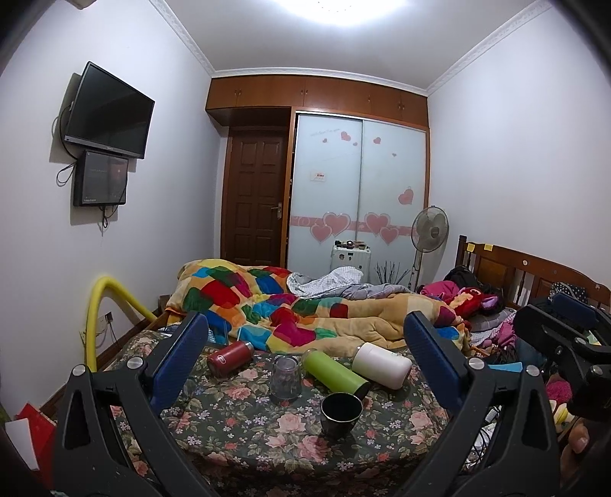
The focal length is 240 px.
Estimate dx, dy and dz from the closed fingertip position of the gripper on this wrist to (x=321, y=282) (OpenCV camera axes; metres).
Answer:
(0.092, 0.175, 1.211)

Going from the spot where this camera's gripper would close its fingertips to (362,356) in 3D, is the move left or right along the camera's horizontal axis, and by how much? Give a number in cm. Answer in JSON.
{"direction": "right", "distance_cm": 13.5}

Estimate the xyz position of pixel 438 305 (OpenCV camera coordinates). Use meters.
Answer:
(0.579, 0.258, 0.888)

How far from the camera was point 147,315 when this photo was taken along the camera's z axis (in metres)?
1.346

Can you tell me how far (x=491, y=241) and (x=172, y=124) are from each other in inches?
106.85

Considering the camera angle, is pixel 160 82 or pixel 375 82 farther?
pixel 375 82

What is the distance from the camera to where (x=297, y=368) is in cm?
44.8

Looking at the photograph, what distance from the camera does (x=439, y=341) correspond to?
0.080 m

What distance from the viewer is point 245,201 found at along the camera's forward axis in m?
2.983

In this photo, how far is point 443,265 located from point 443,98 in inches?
68.58

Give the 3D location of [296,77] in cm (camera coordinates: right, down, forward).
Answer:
(-10.6, -186.1, 211.4)

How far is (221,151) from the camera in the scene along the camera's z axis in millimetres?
2858

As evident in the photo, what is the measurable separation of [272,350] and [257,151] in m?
2.716

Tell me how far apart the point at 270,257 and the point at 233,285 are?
2.034 metres

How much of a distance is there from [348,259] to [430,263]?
3.097ft

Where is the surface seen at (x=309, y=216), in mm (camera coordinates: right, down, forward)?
(43, -301, 2411)

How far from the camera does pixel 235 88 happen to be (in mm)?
2130

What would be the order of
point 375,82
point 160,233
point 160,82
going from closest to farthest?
point 160,82, point 160,233, point 375,82

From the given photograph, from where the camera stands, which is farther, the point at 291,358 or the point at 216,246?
the point at 216,246

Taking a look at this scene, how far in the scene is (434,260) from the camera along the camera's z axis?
2.173 meters

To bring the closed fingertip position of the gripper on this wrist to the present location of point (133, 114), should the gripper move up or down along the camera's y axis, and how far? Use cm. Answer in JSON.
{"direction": "up", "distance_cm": 86.6}

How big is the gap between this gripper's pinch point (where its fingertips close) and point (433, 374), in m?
0.078

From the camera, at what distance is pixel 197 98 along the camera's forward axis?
191.1 cm

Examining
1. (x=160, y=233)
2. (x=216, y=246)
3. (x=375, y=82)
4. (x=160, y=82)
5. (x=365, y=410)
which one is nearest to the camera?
(x=365, y=410)

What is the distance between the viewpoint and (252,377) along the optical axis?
1.631 feet

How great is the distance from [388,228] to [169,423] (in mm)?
2446

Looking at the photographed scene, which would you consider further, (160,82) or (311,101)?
(311,101)
